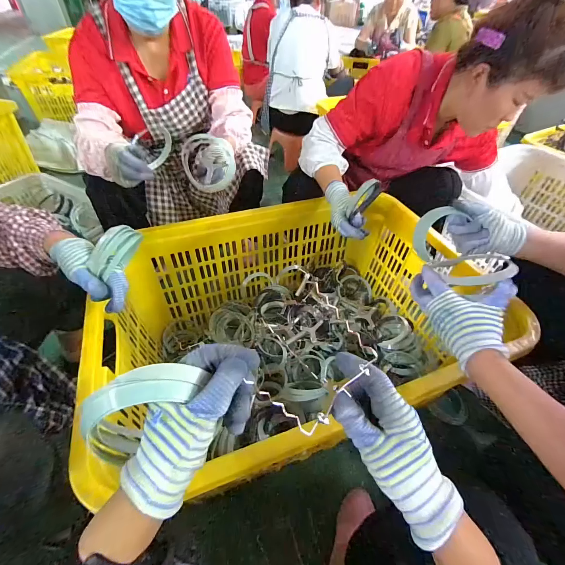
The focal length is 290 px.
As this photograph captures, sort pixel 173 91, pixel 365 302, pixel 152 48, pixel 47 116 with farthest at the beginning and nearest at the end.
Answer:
1. pixel 47 116
2. pixel 365 302
3. pixel 173 91
4. pixel 152 48

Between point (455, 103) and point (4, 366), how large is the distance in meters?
1.210

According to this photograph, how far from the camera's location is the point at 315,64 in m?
1.641

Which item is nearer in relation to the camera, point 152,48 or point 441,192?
point 152,48

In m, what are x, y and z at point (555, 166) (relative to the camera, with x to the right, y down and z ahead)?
(1.131, -0.480, 1.210)

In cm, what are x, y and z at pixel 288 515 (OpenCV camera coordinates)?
(1.3, 51.4, 64.5)

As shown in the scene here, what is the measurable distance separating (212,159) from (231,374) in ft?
1.984

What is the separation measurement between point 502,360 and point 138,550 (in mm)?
426

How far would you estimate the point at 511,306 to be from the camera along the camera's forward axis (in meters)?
0.605

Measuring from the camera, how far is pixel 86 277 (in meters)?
0.457

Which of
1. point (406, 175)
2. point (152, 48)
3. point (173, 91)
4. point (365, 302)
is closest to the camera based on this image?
point (152, 48)

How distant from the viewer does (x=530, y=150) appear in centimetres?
118.9

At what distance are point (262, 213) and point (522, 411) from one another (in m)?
0.685

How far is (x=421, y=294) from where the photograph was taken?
0.463m

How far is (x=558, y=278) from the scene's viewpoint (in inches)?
24.15

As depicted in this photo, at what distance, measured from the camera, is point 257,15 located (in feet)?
6.750

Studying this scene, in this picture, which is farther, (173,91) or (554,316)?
(173,91)

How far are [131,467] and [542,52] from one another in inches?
37.67

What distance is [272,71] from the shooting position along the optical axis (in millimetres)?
1696

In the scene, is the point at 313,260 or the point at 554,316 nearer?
the point at 554,316

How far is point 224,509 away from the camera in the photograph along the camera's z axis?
643 mm

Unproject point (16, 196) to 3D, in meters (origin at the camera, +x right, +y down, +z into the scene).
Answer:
(-1.033, -0.336, 1.137)

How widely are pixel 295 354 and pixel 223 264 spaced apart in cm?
34.0
